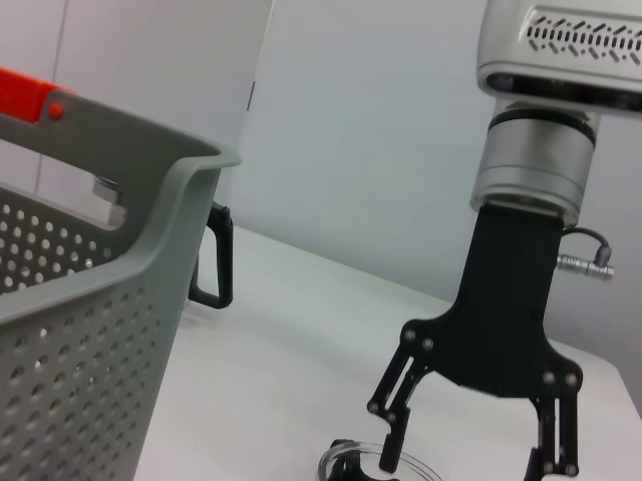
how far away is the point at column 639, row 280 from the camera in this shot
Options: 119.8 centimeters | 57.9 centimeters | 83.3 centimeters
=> 83.3 centimeters
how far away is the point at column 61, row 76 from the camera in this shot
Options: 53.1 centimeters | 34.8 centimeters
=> 53.1 centimeters
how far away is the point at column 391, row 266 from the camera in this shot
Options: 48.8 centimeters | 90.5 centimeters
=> 90.5 centimeters
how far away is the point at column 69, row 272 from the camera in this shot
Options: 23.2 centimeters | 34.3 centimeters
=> 34.3 centimeters
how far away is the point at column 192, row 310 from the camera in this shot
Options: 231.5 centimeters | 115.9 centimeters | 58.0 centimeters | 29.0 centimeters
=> 58.0 centimeters
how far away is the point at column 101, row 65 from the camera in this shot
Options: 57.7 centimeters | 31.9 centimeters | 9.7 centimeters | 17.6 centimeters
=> 57.7 centimeters
